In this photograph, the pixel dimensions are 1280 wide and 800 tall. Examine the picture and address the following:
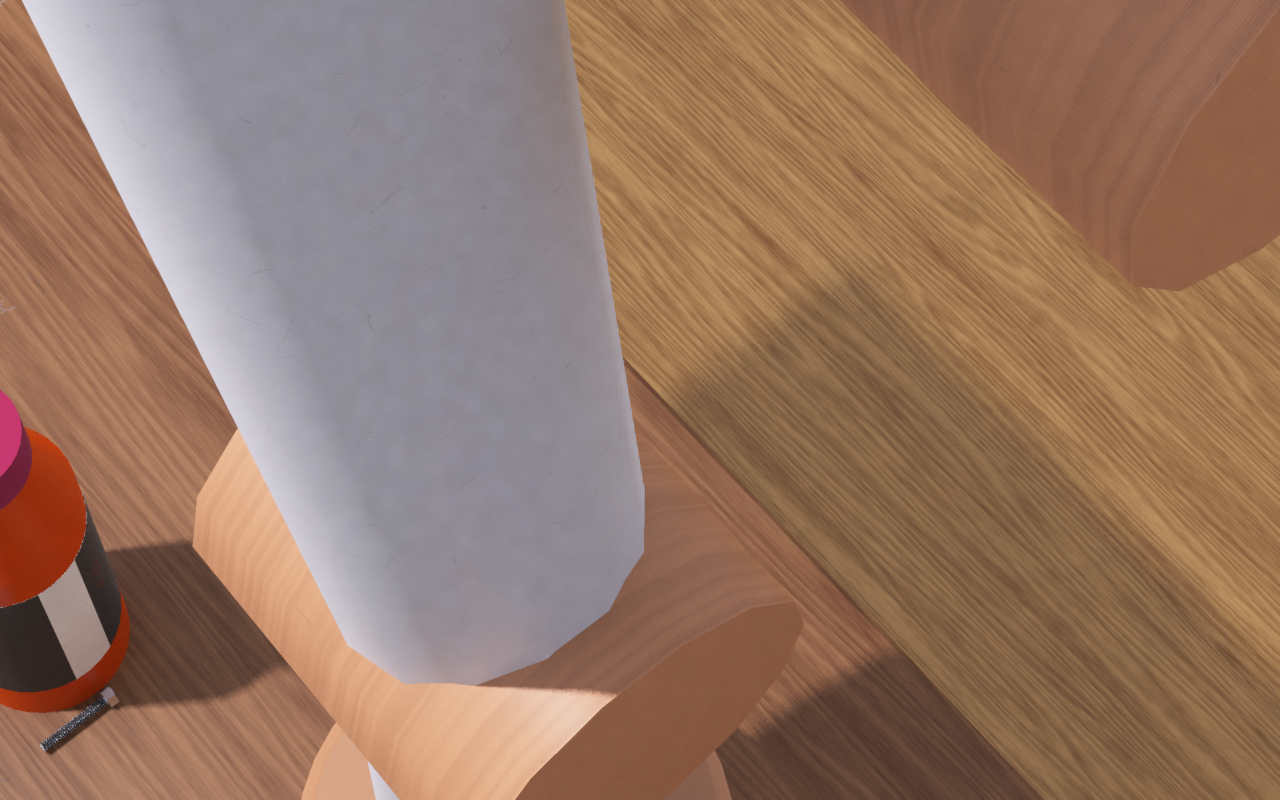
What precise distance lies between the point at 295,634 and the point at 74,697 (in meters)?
0.214

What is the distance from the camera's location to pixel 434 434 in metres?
0.386

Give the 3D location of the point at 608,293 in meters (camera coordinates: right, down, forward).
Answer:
(-0.005, -0.016, 0.419)

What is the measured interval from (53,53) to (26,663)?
39.8 cm

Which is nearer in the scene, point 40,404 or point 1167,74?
point 1167,74

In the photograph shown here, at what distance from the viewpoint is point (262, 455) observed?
41.3cm

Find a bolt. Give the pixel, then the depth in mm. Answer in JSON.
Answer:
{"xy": [81, 718], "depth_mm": 708}

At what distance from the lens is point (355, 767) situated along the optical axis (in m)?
0.670

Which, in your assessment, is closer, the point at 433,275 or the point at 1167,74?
the point at 1167,74

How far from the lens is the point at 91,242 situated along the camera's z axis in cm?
77.6

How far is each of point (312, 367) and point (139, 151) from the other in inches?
2.12

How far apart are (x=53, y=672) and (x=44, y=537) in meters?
0.064

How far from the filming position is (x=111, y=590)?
2.280ft

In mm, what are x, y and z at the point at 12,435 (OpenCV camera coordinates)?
(-140, 8, 618)

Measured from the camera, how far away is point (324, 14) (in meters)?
0.284

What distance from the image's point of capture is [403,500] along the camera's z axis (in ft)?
1.327

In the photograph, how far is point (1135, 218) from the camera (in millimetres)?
305

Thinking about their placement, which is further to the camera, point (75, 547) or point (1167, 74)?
point (75, 547)
